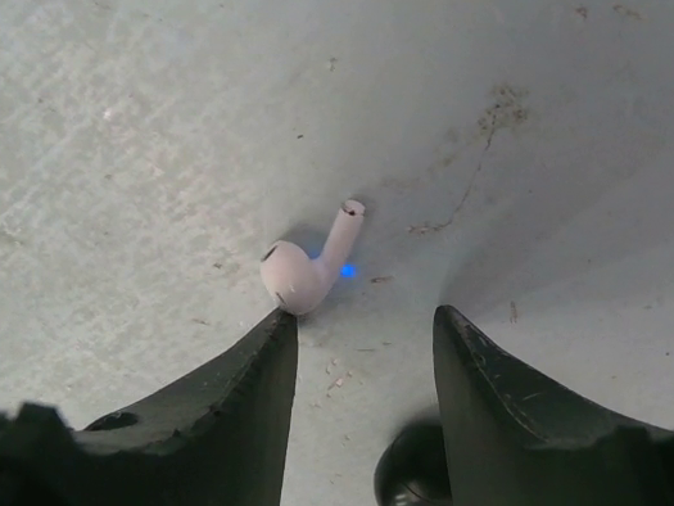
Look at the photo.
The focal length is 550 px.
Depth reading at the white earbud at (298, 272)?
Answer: 5.5 inches
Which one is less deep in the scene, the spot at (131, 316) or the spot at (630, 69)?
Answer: the spot at (630, 69)
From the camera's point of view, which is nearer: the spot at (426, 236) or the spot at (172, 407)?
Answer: the spot at (172, 407)
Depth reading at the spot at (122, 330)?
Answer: 6.2 inches
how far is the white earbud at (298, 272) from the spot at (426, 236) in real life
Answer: 1.3 inches
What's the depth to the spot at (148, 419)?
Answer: 3.1 inches
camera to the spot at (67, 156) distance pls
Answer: 5.2 inches
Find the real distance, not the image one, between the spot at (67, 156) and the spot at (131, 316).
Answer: 1.9 inches
